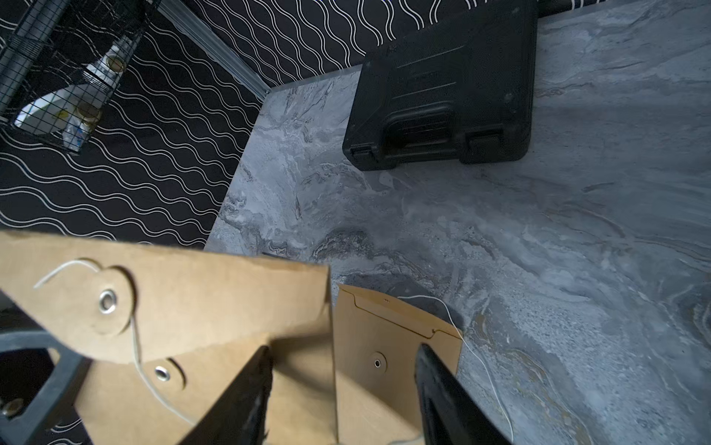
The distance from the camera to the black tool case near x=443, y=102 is 12.1 inches.
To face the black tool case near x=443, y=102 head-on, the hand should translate 4.7 inches right and 2.7 inches up.
